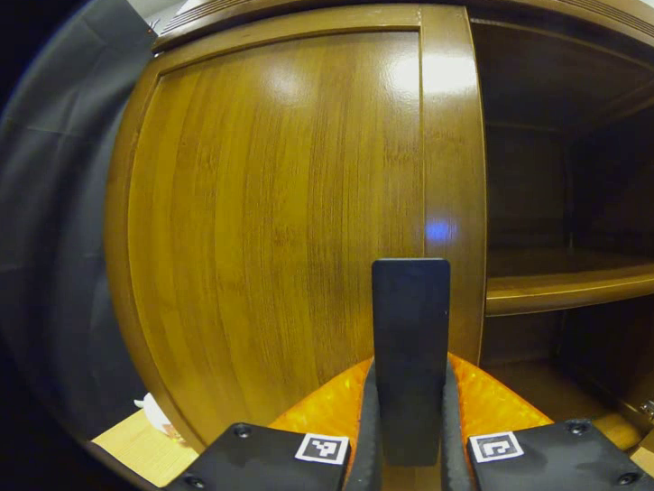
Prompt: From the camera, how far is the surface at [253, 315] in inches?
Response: 6.9 inches.

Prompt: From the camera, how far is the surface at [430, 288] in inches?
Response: The depth is 4.3 inches.

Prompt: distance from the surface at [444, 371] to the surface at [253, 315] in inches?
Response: It comes to 4.6 inches.

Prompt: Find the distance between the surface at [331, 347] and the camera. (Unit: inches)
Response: I'd say 6.5 inches.

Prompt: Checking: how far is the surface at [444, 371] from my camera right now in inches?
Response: The depth is 4.2 inches.

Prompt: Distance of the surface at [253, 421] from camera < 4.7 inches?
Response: no

